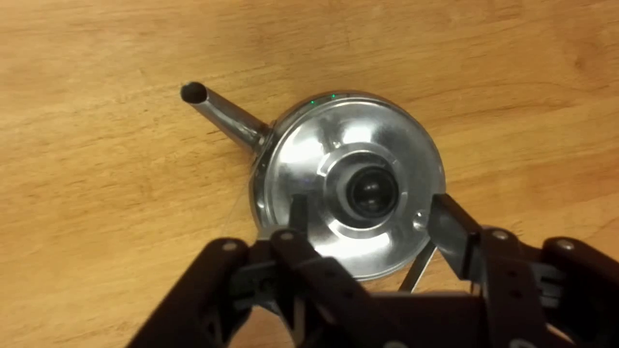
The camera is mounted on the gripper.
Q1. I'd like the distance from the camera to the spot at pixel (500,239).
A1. 4.8 in

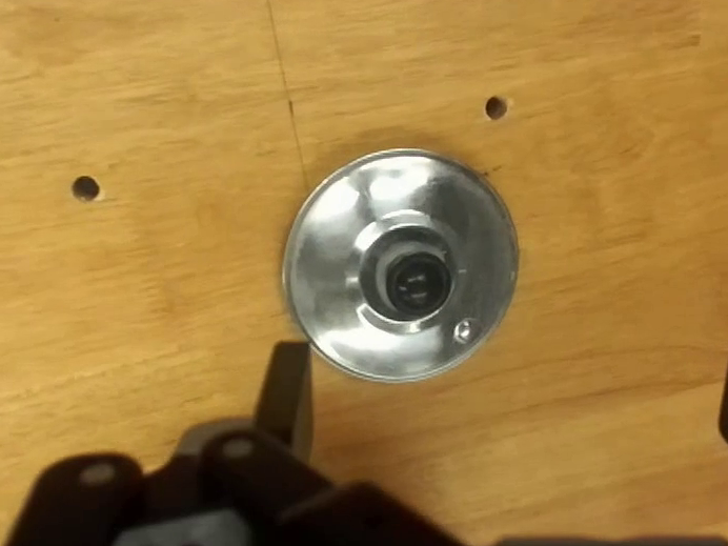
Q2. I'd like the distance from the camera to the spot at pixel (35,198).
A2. 11.4 in

